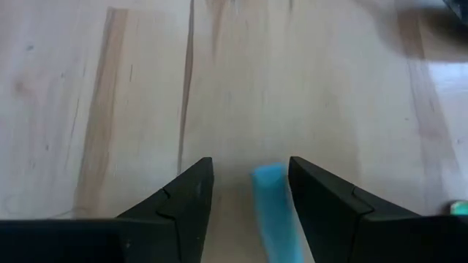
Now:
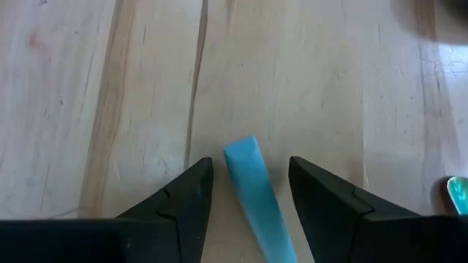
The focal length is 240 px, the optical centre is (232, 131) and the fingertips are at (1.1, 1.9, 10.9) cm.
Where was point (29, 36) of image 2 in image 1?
[15, 83]
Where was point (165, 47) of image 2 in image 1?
[152, 84]
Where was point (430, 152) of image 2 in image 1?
[430, 174]
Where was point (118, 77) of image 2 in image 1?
[105, 116]
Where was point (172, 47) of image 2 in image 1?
[159, 83]
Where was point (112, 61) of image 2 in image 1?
[99, 101]
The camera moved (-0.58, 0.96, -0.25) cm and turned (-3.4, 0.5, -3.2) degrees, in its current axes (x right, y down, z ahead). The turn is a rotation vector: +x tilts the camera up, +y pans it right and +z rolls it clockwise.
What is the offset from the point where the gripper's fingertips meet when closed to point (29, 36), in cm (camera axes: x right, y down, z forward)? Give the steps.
Match in image 1: (15, 83)
Lens distortion: small
With the camera's turn undone = (15, 83) rotated by (3.4, -0.5, 3.2) degrees = (11, 55)
Parallax in y = 55 - 36 = 19 px
Pixels from centre = 55 - 131 = -76 px
Depth = (focal length * move down - pixels from centre * move ahead) / parallax = (240 * 0.96 - (-76) * (-0.25)) / 19 = (230.4 - 19) / 19 = 211.4 / 19 = 11.1 cm
Right of the camera ~ -9.5 cm
Down from the camera ~ -4.5 cm
From the fingertips = (right, down, depth) - fingertips = (-9.5, -4.5, 11.1) - (1.1, 1.9, 10.9) = (-10.6, -6.4, 0.2) cm
Between the fingers? no
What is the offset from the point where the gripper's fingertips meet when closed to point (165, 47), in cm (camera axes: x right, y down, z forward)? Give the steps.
Match in image 1: (152, 84)
Lens distortion: small
With the camera's turn undone = (152, 84) rotated by (3.4, -0.5, 3.2) degrees = (152, 64)
Parallax in y = 64 - 47 = 17 px
Pixels from centre = 64 - 131 = -67 px
Depth = (focal length * move down - pixels from centre * move ahead) / parallax = (240 * 0.96 - (-67) * (-0.25)) / 17 = (230.4 - 16.75) / 17 = 213.65 / 17 = 12.6 cm
Right of the camera = (x - centre x) * depth / focal length = (165 - 232) * 12.6 / 240 = -3.5 cm
Down from the camera = (y - centre y) * depth / focal length = (47 - 131) * 12.6 / 240 = -4.4 cm
From the fingertips = (right, down, depth) - fingertips = (-3.5, -4.4, 12.6) - (1.1, 1.9, 10.9) = (-4.6, -6.3, 1.7) cm
Between the fingers? no
